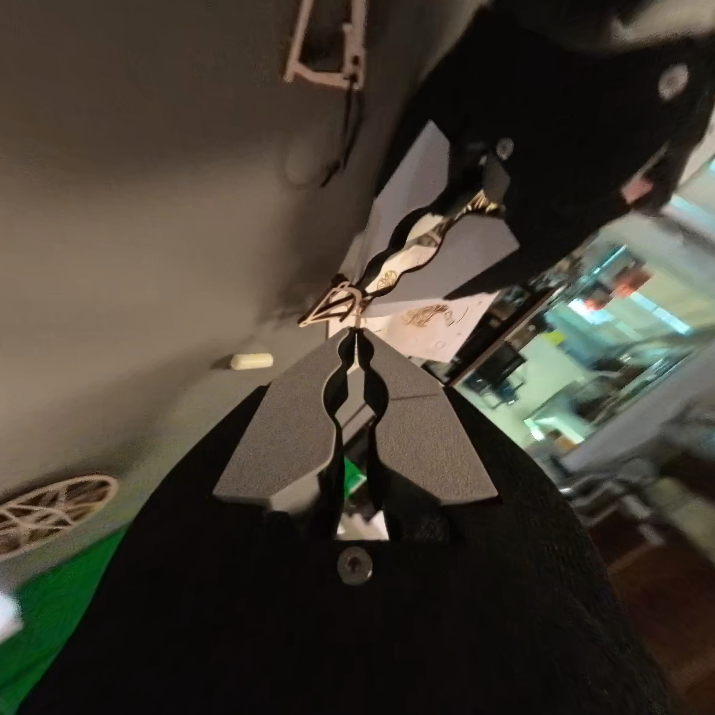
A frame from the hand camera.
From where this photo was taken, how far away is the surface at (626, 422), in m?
4.079 meters.
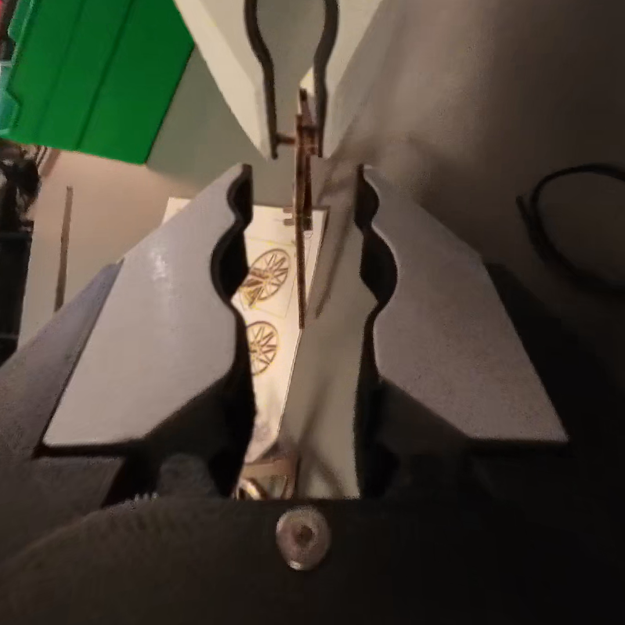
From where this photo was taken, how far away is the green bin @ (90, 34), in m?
0.268 meters.
